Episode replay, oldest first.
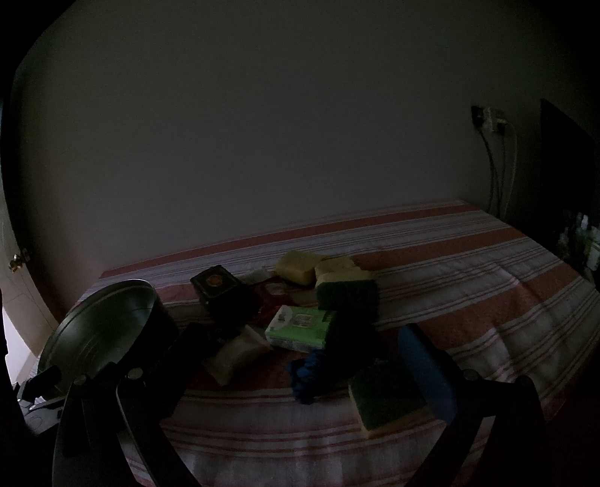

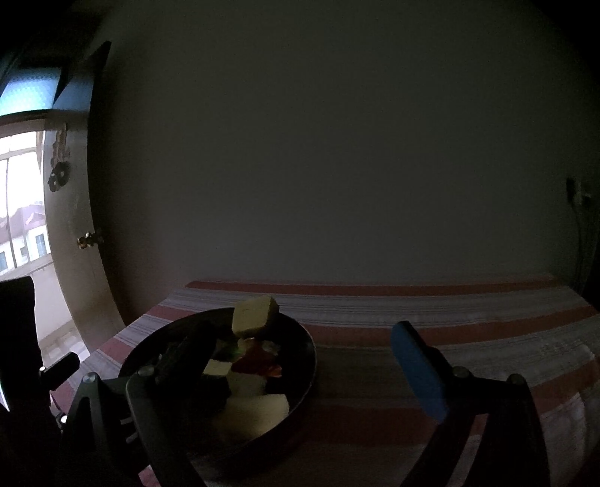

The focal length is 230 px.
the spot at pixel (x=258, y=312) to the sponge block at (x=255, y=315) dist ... 0.006m
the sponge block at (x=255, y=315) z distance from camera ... 0.302m
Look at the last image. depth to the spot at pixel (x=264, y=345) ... 0.258m
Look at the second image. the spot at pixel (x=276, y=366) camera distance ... 0.242m
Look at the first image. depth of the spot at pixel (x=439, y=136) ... 0.418m
